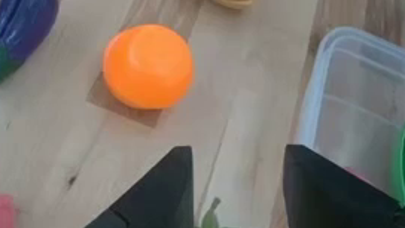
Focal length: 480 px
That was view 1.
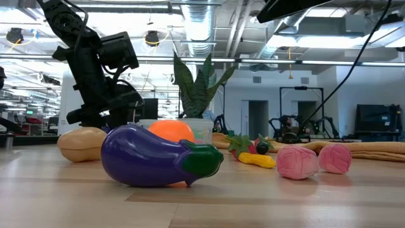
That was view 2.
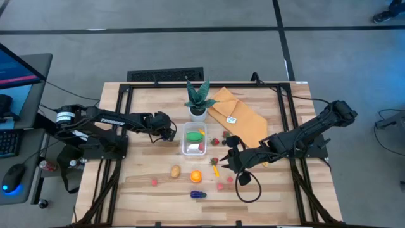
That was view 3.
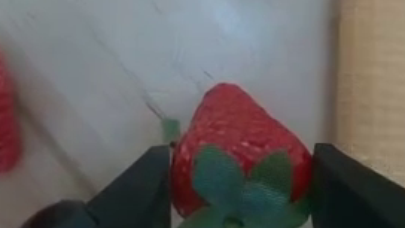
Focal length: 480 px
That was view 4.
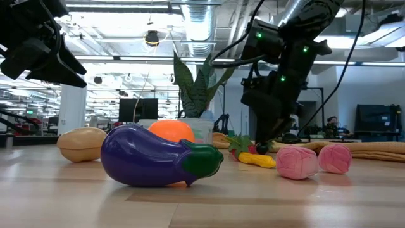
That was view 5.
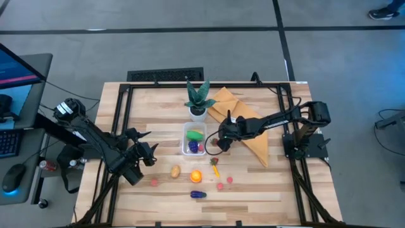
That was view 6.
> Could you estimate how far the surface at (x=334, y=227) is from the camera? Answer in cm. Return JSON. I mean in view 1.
{"answer_cm": 8}
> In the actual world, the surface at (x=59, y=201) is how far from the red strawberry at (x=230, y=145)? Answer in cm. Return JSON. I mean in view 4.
{"answer_cm": 4}
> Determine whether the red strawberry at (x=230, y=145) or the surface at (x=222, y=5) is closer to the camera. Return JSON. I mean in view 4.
{"answer": "red strawberry at (x=230, y=145)"}
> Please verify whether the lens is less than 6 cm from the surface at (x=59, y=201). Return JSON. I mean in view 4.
{"answer": false}
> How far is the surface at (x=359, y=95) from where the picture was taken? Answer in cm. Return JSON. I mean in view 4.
{"answer_cm": 12}
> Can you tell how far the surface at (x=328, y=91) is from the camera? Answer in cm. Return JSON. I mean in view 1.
{"answer_cm": 36}
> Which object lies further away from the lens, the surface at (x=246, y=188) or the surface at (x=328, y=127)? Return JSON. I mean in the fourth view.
{"answer": "surface at (x=328, y=127)"}
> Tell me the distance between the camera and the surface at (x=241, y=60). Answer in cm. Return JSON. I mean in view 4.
{"answer_cm": 13}
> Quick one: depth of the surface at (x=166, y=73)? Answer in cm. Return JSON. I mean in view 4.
{"answer_cm": 13}
